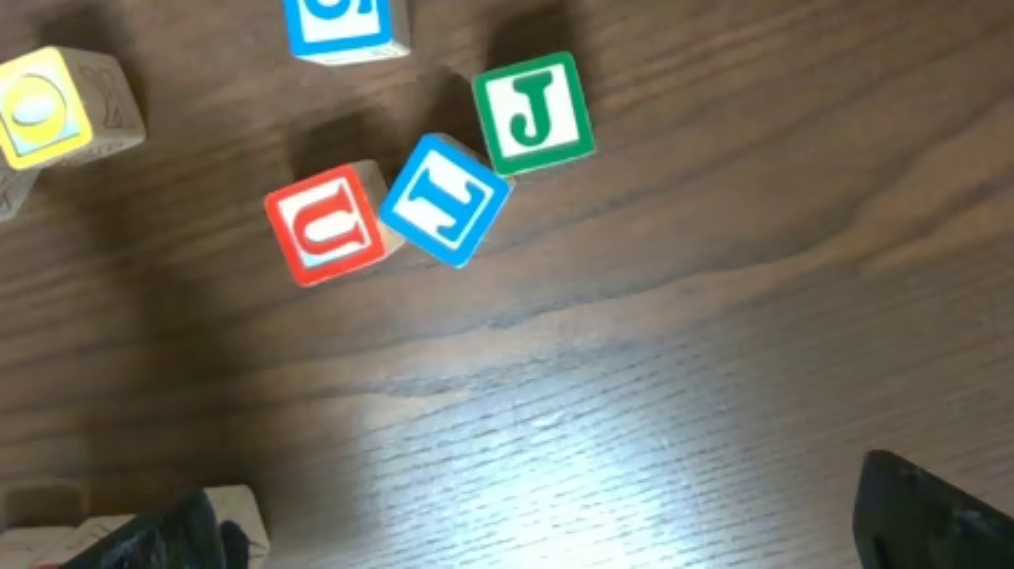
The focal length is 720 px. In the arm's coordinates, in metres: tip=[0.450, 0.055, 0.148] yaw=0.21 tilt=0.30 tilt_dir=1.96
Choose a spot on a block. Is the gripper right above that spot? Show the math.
Block: pixel (530, 96)
Where the gripper would land: (542, 308)
Gap right in the image ~ -0.003 m
Gap up in the image ~ 0.068 m
Image right, in the arm's axes = (cos(yaw), sin(yaw)) = (cos(0.21), sin(0.21)) = (0.978, 0.208)
Image up, in the arm's axes = (-sin(yaw), cos(yaw)) = (-0.208, 0.978)
Move = gap right * image right + gap up * image up = -0.003 * (0.978, 0.208) + 0.068 * (-0.208, 0.978) = (-0.017, 0.066) m
Goal = tip + move = (0.450, 0.055) + (-0.017, 0.066) = (0.433, 0.121) m
Length of the move = sqrt((-0.017)**2 + 0.066**2) = 0.068 m
Lined up (within 0.02 m)? 0.068 >= 0.02, so no
